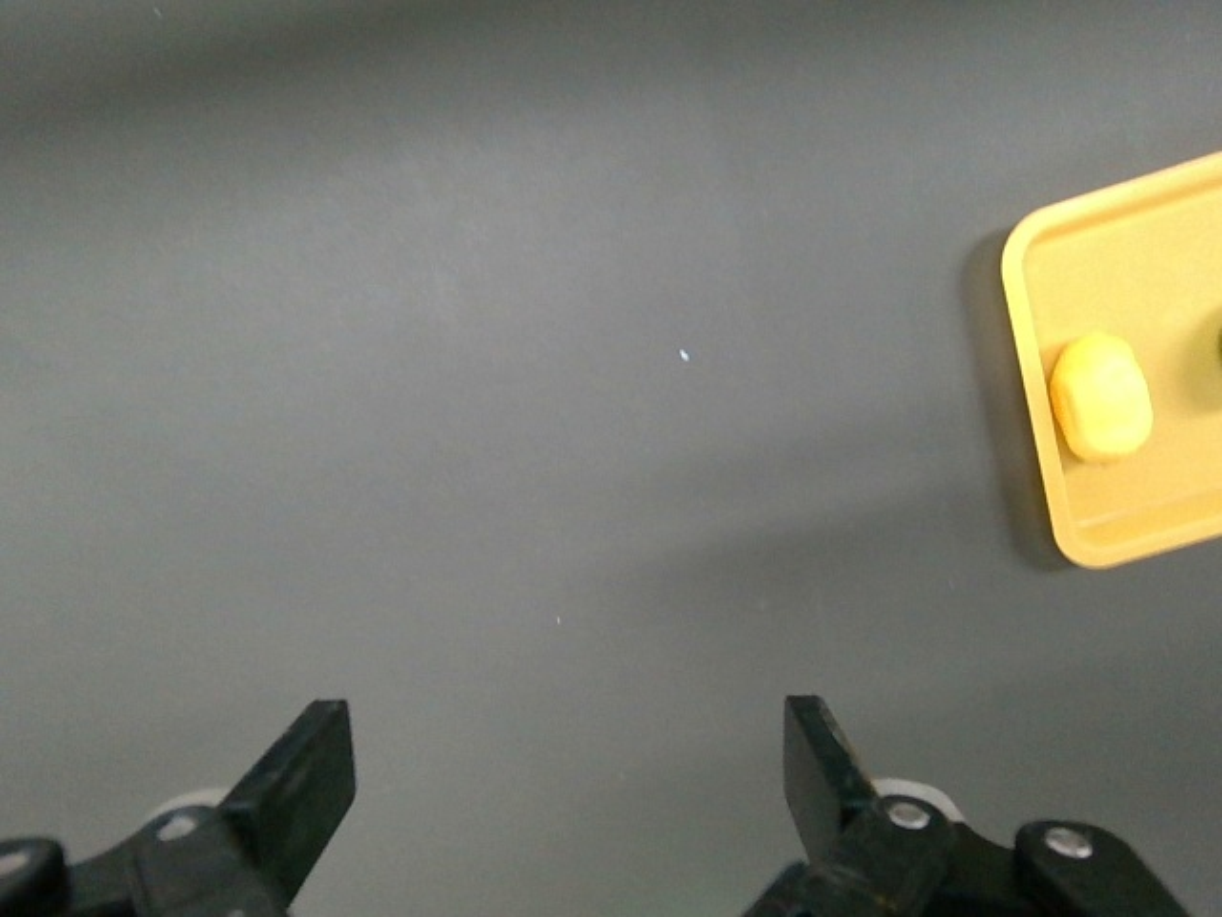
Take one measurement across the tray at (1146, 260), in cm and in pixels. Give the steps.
Real size ≈ 26.6 cm
Edges: (1111, 188), (1111, 564)
Size in pixels = 564 − 188 = 376 px
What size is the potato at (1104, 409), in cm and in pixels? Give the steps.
Real size ≈ 8.8 cm
Edges: (1075, 341), (1125, 456)
Size in pixels = √((1125 − 1075)² + (456 − 341)²) = 125 px
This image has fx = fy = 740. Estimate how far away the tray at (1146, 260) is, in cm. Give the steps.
Distance = focal length × real size ÷ size in pixels = 740 × 26.6 ÷ 376 = 52.4 cm
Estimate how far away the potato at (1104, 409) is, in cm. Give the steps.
Distance = focal length × real size ÷ size in pixels = 740 × 8.8 ÷ 125 = 52.1 cm
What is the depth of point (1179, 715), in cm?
59.9
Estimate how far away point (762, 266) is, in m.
0.530
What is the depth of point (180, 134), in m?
0.512
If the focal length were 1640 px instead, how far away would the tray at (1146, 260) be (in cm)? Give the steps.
Distance = focal length × real size ÷ size in pixels = 1640 × 26.6 ÷ 376 = 116.0 cm
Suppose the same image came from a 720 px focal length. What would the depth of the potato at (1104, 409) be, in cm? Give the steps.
Distance = focal length × real size ÷ size in pixels = 720 × 8.8 ÷ 125 = 50.7 cm
